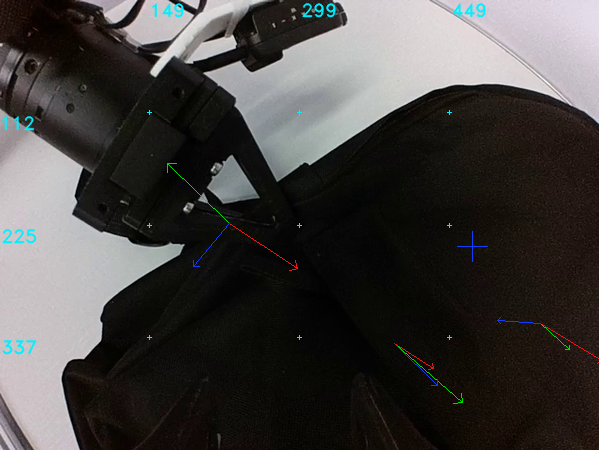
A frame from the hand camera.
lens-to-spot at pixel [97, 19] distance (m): 0.11
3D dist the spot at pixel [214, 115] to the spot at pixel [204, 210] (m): 0.05
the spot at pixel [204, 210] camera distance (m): 0.15
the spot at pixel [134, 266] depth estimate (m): 0.23
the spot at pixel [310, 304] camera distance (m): 0.18
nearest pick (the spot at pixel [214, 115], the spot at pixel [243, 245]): spot at pixel [214, 115]
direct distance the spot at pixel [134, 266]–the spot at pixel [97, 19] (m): 0.18
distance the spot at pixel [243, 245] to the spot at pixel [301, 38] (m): 0.11
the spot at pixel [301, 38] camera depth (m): 0.14
